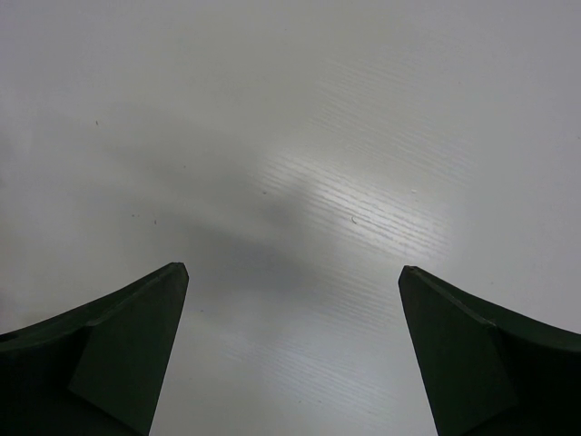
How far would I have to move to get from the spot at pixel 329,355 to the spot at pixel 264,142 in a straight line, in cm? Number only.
18.2
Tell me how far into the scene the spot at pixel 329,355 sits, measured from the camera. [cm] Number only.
29.5
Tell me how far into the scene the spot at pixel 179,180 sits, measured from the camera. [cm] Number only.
28.5
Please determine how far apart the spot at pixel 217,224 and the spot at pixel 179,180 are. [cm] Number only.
4.7
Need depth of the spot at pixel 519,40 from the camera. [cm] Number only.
27.9
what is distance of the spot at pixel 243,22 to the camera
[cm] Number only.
27.7
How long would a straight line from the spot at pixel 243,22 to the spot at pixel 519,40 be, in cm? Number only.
21.8
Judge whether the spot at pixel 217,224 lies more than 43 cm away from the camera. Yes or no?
No.
